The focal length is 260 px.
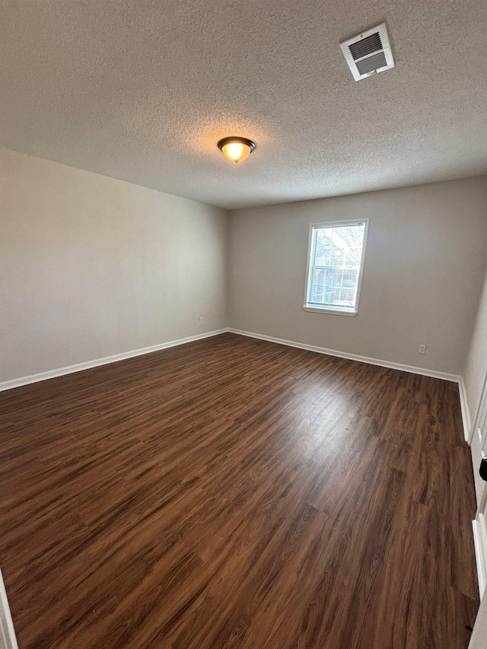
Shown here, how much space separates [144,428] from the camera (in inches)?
90.7

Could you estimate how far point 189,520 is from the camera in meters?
1.47

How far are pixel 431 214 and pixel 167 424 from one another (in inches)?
161

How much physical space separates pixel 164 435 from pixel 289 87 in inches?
106

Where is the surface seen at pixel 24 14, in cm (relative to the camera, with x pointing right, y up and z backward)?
(-102, 145, -121)

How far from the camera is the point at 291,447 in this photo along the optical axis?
82.9 inches

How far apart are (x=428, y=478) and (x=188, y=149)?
11.3 feet

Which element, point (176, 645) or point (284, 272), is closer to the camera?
point (176, 645)

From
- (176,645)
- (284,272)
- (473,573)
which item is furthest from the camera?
(284,272)

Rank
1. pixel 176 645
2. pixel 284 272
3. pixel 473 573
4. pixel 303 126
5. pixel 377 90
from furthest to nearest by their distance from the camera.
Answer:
pixel 284 272
pixel 303 126
pixel 377 90
pixel 473 573
pixel 176 645

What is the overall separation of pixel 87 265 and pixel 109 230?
583 millimetres

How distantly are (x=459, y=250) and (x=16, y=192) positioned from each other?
5.24 metres

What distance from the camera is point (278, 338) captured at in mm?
5160

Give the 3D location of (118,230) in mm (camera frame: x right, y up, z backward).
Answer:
(-1806, 1351, -3734)

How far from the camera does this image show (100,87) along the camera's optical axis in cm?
170

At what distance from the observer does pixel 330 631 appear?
3.36ft

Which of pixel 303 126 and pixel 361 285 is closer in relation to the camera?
pixel 303 126

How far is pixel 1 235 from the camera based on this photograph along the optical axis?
2770 millimetres

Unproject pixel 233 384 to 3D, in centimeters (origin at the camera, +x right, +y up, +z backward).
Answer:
(-13, -75, -322)

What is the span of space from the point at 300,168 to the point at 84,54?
7.26 ft

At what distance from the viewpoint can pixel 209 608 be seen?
108cm

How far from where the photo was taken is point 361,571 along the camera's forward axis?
1.24 meters

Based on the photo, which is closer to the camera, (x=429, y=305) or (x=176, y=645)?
(x=176, y=645)
